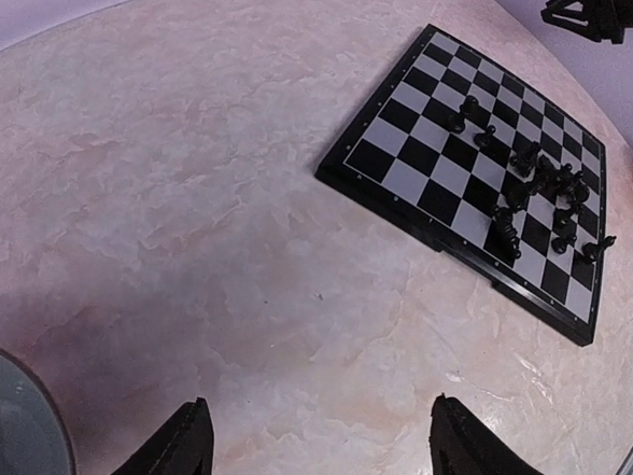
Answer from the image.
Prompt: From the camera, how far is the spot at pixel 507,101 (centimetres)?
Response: about 36.7 centimetres

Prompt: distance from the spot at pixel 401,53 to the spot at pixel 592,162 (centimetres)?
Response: about 26.3 centimetres

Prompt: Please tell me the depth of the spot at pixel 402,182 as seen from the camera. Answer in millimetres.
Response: about 289 millimetres

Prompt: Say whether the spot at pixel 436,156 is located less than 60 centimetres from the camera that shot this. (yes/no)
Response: yes

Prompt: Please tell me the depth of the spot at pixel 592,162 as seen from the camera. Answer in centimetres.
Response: about 36.4 centimetres

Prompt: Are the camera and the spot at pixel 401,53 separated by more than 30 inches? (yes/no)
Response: no

